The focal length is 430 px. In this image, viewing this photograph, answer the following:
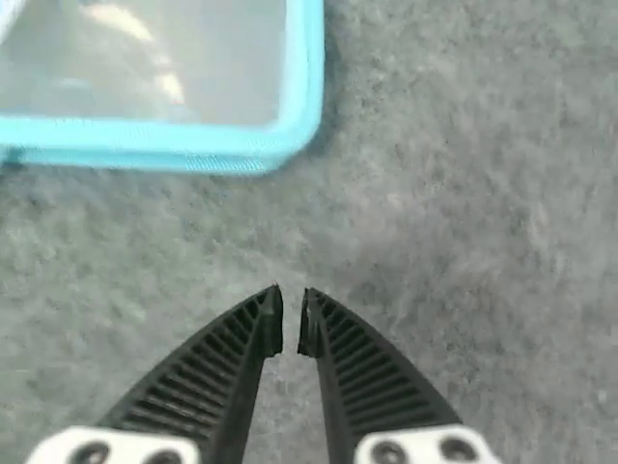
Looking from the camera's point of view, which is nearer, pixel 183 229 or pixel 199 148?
pixel 199 148

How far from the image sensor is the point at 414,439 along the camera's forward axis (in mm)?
75

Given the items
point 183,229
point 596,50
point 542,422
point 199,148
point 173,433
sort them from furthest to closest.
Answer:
point 596,50 > point 542,422 > point 183,229 > point 199,148 > point 173,433

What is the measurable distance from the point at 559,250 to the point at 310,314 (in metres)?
0.153

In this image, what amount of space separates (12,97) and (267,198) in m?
0.107

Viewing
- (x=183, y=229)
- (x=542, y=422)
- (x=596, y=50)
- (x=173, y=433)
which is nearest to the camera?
(x=173, y=433)

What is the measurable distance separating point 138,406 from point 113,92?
0.139 metres

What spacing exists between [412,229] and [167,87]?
0.403 ft

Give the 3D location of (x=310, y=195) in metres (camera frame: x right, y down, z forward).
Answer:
(-0.004, -0.016, 0.192)

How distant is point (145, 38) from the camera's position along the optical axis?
183mm

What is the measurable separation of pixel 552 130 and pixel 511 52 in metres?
0.044

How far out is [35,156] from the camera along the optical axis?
16.5cm

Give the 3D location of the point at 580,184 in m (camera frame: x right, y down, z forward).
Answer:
(0.132, -0.024, 0.220)

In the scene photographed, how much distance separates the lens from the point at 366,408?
87 mm

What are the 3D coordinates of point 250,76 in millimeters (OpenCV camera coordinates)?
(-30, -68, 190)

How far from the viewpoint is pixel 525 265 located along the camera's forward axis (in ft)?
0.688

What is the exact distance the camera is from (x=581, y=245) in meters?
0.217

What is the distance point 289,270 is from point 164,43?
0.109m

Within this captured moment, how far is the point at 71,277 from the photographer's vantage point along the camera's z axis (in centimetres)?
17.0

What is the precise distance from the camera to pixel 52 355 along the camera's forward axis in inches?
6.56

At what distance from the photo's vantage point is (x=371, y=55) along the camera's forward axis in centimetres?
20.2

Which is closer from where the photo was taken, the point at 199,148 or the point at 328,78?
the point at 199,148

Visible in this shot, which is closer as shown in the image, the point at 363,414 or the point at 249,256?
the point at 363,414
